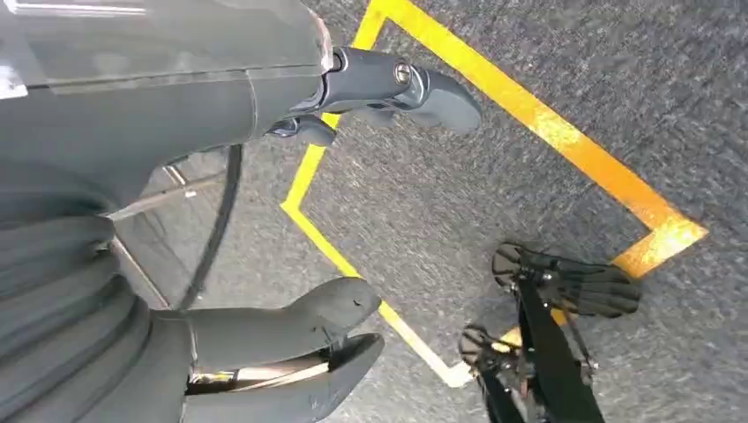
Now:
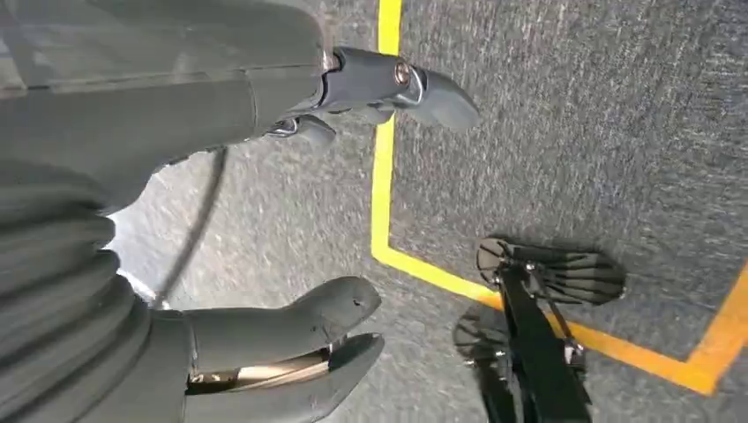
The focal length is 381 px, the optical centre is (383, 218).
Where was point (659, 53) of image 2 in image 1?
out of view
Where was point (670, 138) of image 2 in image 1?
out of view
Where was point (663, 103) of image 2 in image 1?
out of view
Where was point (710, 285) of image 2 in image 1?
out of view
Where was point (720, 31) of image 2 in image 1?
out of view
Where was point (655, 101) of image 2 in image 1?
out of view
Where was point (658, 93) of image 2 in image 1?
out of view
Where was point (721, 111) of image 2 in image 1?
out of view
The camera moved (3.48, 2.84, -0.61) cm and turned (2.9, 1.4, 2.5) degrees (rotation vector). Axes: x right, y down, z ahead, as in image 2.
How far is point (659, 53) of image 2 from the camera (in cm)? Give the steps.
In image 1: out of view, so can't triangulate
Depth ≈ 19.0 cm
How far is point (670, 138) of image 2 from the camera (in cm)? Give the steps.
In image 1: out of view, so can't triangulate
Depth ≈ 20.2 cm
